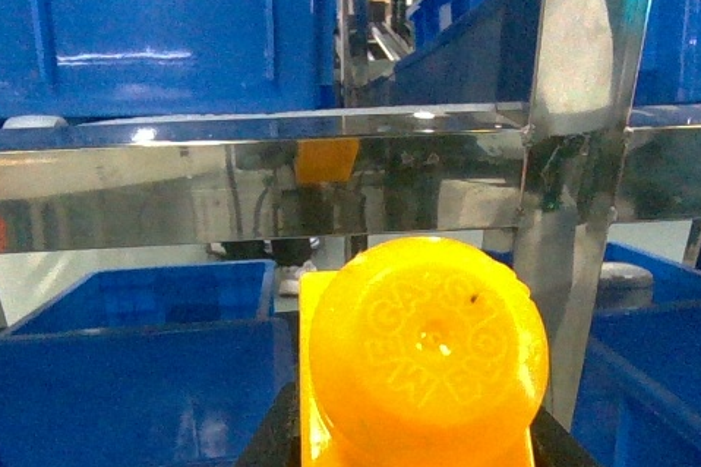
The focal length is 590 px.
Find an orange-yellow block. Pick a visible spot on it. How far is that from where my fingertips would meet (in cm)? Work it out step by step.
Where the fingertips would meet: pixel (396, 406), depth ~ 10.0 cm
Orange-yellow block: pixel (428, 422), depth ~ 6.4 cm
Forward = object depth - fingertip depth = 6.4 - 10.0 = -3.6 cm
Right of the fingertips ~ 0.0 cm
Down from the fingertips ~ -0.6 cm
Total distance = sqrt(forward**2 + right**2 + down**2) = sqrt((-3.6)**2 + 0.0**2 + (-0.6)**2) = 3.6 cm
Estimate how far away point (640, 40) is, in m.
0.212
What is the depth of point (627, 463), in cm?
53.2
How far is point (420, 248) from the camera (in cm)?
6.9
